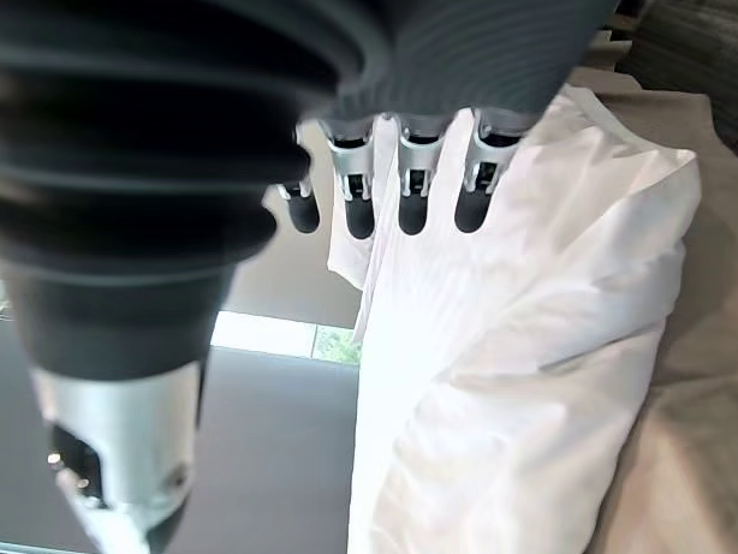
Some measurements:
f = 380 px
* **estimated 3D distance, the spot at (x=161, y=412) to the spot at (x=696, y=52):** 123.0 cm
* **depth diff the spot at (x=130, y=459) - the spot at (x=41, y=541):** -103.8 cm
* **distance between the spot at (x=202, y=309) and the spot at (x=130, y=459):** 3.4 cm
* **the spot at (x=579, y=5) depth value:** 7.0 cm
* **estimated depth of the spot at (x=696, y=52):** 87.8 cm
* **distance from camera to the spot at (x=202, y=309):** 7.0 cm
